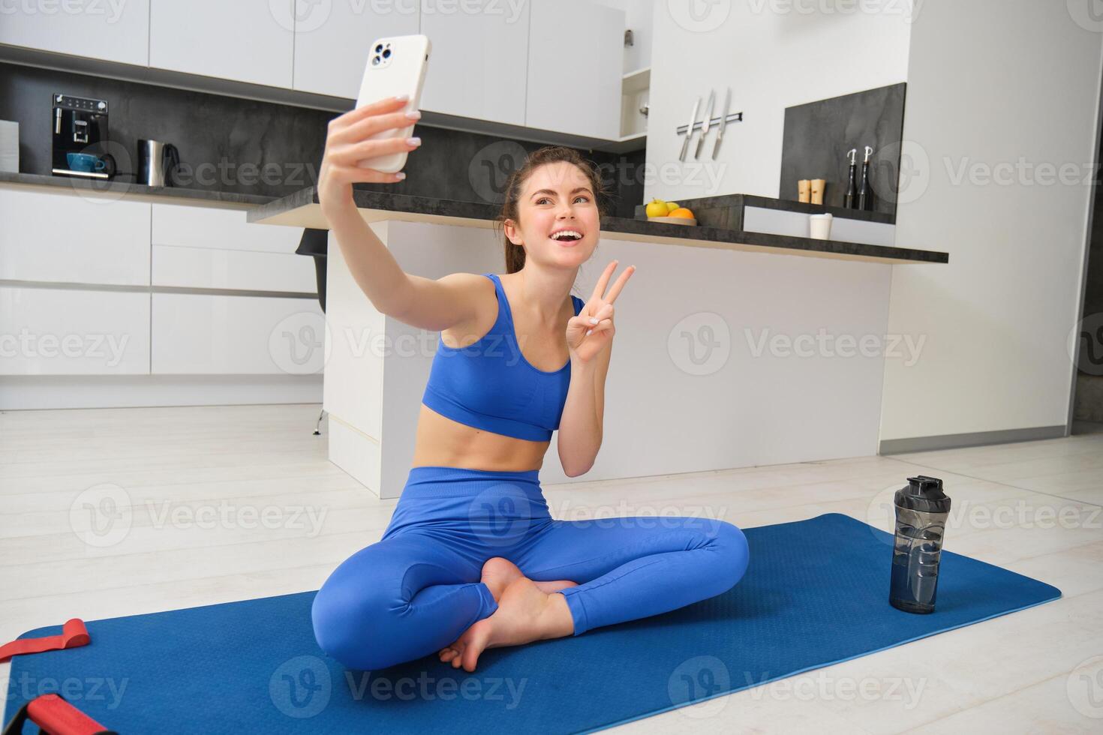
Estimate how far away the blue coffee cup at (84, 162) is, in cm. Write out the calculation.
Opposite edges: (66, 161), (106, 163)
Actual size parallel to the image plane ≈ 18.5 cm
Apparent size = √((106 - 66)² + (163 - 161)²) = 40 px
Focal length ≈ 820 px
Distance = focal length × actual size / apparent size = 820 × 18.5 / 40 = 379.2 cm
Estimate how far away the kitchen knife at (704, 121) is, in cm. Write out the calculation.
Opposite edges: (714, 90), (696, 159)
Actual size parallel to the image plane ≈ 37.7 cm
Apparent size = √((714 - 696)² + (159 - 90)²) = 71 px
Distance = focal length × actual size / apparent size = 820 × 37.7 / 71 = 435.4 cm
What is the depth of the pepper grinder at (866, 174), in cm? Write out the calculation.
Opposite edges: (866, 146), (866, 211)
Actual size parallel to the image plane ≈ 27.4 cm
Apparent size = 211 - 146 = 65 px
Distance = focal length × actual size / apparent size = 820 × 27.4 / 65 = 345.7 cm
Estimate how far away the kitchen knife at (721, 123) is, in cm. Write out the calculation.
Opposite edges: (730, 88), (714, 160)
Actual size parallel to the image plane ≈ 38.1 cm
Apparent size = √((730 - 714)² + (160 - 88)²) = 74 px
Distance = focal length × actual size / apparent size = 820 × 38.1 / 74 = 422.2 cm
